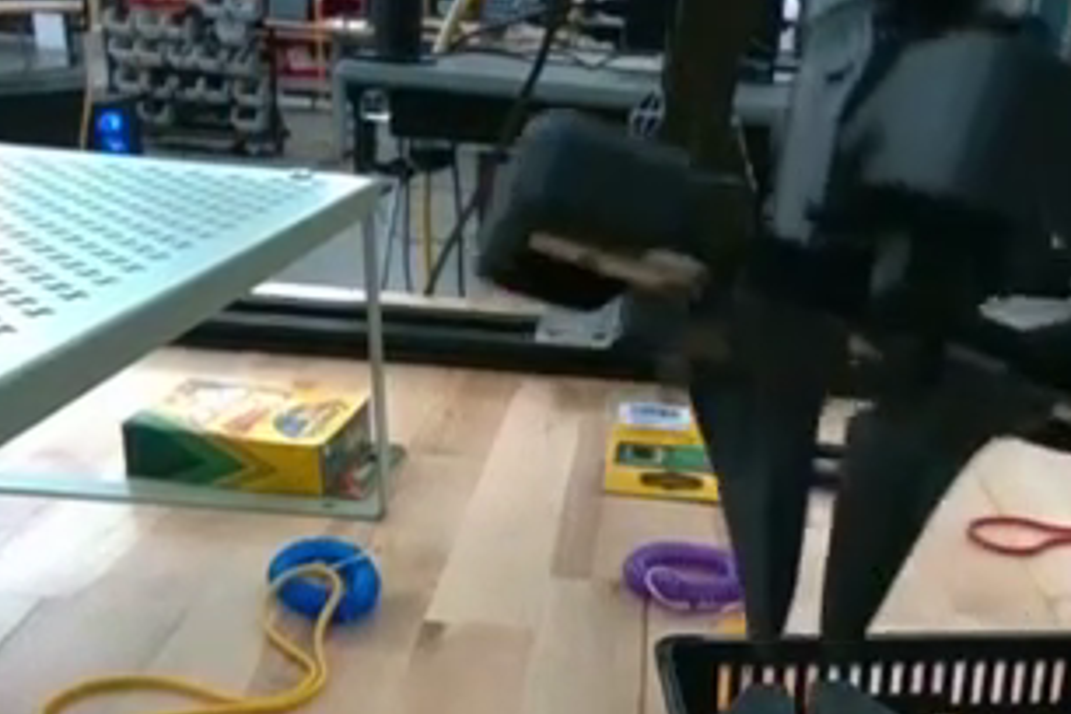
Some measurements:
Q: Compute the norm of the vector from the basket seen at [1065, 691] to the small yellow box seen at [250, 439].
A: Approximately 38.6 cm
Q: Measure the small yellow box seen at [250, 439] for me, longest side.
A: Approximately 11.4 cm
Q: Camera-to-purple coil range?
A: Approximately 50.0 cm
